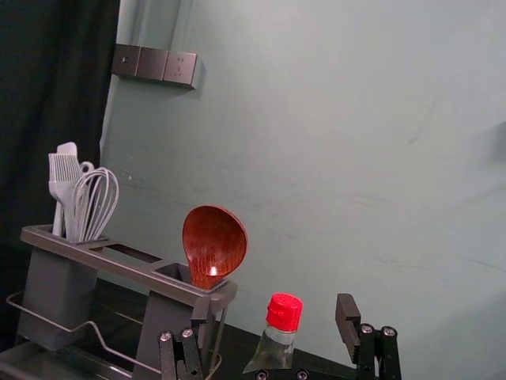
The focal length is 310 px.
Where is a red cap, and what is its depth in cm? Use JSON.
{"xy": [285, 308], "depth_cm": 25.9}
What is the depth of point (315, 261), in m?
0.82
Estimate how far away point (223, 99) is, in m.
0.88
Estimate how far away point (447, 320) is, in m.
0.75
